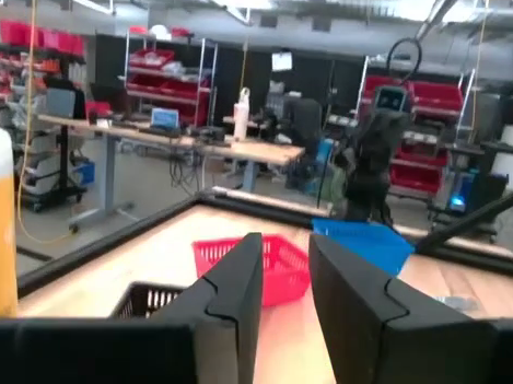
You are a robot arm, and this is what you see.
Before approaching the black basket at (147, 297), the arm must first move 12.9 cm to the left and 18.5 cm down.
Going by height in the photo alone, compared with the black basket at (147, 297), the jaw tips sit higher.
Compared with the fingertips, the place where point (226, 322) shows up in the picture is lower.
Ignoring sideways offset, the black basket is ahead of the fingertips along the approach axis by 22.6 cm.
